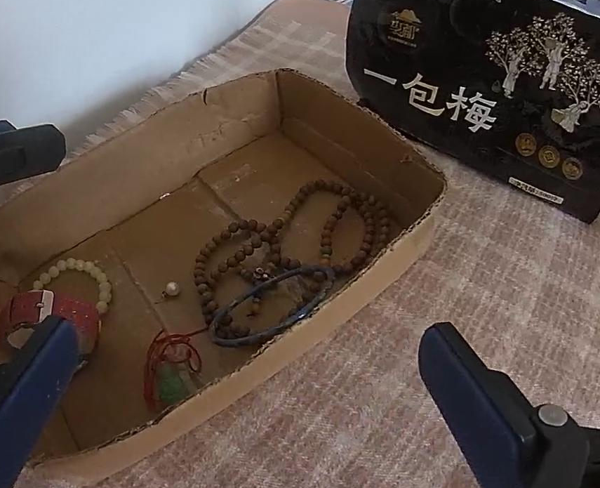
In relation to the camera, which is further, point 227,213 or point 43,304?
point 227,213

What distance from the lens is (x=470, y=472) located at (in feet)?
0.617

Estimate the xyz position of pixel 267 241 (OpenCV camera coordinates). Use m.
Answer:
(-0.020, -0.002, 0.266)

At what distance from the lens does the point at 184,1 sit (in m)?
0.394

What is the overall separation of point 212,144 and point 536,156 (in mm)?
240

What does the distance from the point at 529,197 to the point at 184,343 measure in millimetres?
266

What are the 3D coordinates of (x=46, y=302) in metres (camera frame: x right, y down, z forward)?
(-0.126, 0.033, 0.189)

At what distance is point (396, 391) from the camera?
0.220m

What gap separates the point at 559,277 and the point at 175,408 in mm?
247

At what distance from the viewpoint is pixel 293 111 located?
319 millimetres

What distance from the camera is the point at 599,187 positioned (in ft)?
0.822

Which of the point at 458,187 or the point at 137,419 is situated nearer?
the point at 137,419

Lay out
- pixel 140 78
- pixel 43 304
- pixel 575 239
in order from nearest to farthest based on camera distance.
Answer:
pixel 43 304
pixel 575 239
pixel 140 78

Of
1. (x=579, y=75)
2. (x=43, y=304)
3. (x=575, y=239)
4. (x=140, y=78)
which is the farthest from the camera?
(x=140, y=78)

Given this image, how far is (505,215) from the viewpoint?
0.290 meters

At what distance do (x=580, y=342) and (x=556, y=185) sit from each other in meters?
0.114

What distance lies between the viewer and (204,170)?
0.314m

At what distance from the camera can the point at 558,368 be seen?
0.217 m

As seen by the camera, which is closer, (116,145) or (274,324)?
(274,324)

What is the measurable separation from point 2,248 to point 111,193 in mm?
87

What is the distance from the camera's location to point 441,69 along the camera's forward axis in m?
0.287

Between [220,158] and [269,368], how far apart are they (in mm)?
178

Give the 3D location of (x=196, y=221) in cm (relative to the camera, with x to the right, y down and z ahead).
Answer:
(-7.1, -1.5, 29.0)
